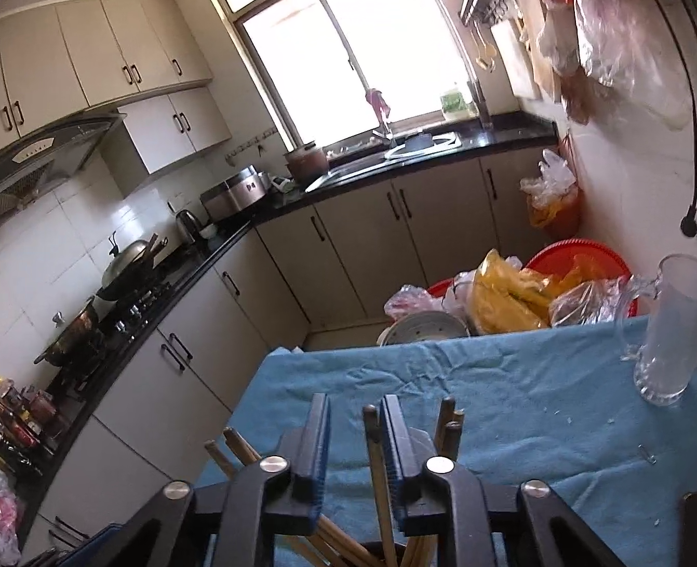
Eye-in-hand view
**Question:** Is the spot at x=191, y=437 at less than 0.7 m from the camera?
**Answer:** no

**Question:** Please estimate how far the spot at x=191, y=437 lies from the spot at x=364, y=141.
**Answer:** roughly 1.77 m

**Question:** What distance separates the spot at x=364, y=141 from the camera?
**Answer:** roughly 1.79 m

